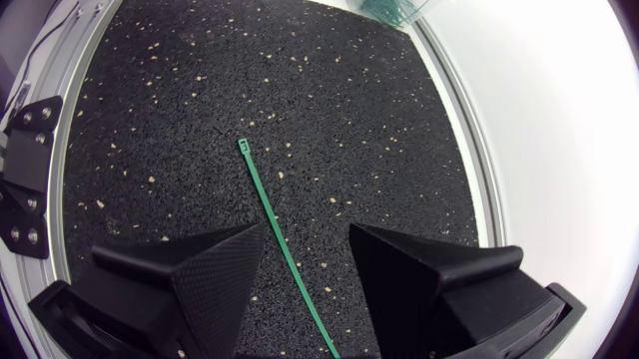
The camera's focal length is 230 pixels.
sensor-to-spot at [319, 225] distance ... 21.8 cm
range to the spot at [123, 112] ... 16.7 cm
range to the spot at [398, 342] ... 6.0 cm
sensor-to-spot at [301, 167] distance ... 22.8 cm
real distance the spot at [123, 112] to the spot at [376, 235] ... 24.5 cm
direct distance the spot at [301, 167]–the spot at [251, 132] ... 6.1 cm
